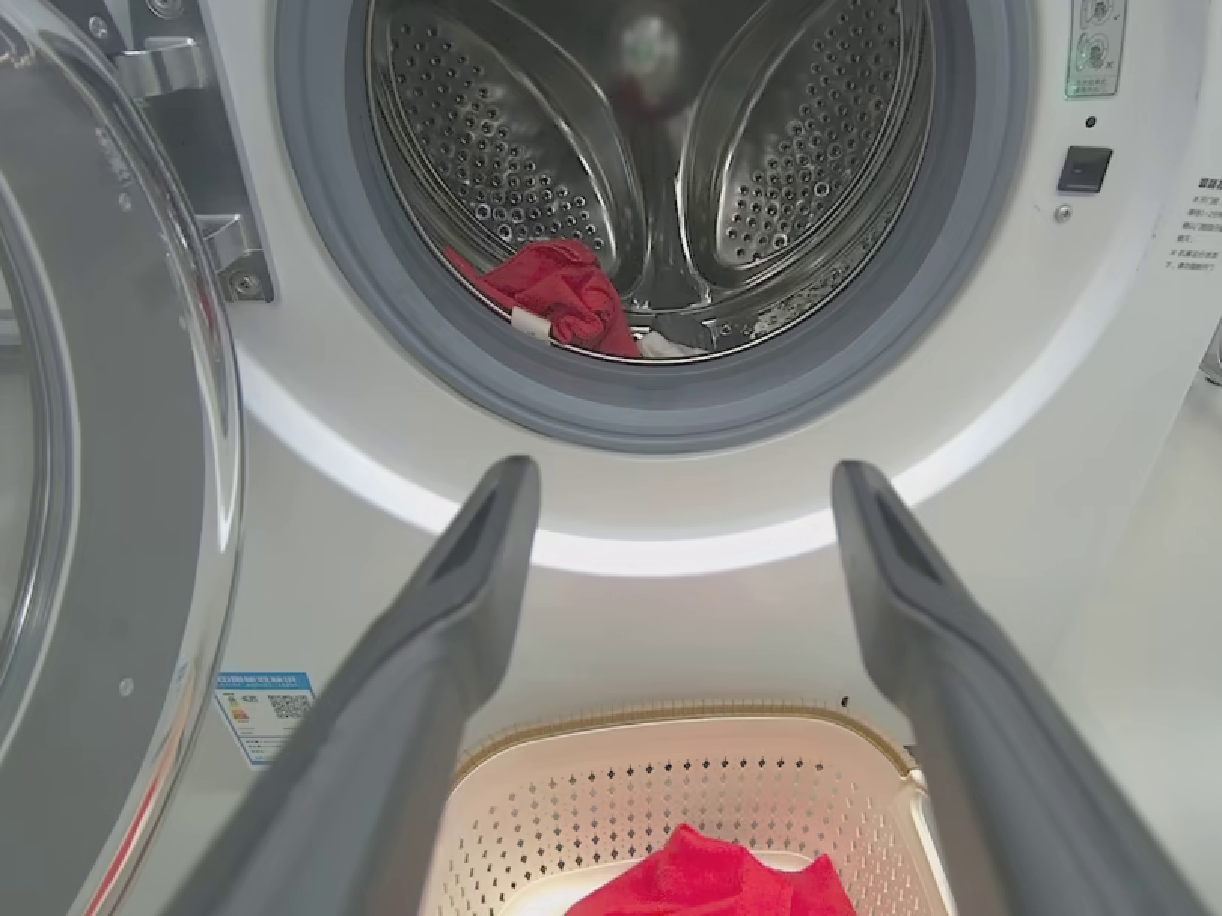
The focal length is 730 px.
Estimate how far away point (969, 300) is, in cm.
37.2
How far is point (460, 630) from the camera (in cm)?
8.0
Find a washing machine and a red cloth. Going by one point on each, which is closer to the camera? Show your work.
Washing machine: at (975, 100), depth ≈ 31.7 cm
Red cloth: at (553, 280), depth ≈ 44.0 cm
Comparison: 31.7 < 44.0
Closer to the camera: washing machine
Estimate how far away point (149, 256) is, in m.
0.181
